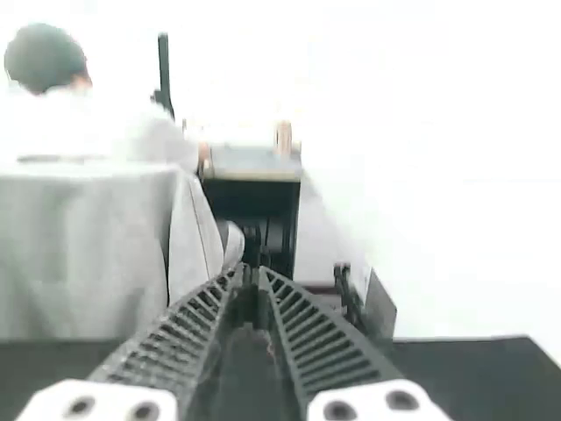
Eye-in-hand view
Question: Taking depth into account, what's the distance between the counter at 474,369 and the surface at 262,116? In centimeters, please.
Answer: ~177.4 cm

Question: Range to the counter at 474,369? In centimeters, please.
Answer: The depth is 52.5 cm.

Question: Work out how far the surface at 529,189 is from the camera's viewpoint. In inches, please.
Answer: The camera is 23.2 in from the surface at 529,189.

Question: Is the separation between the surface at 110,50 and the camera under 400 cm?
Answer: yes

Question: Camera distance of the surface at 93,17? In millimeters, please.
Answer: I'd say 1979 mm.

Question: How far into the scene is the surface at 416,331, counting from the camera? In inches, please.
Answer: Roughly 35.1 in.

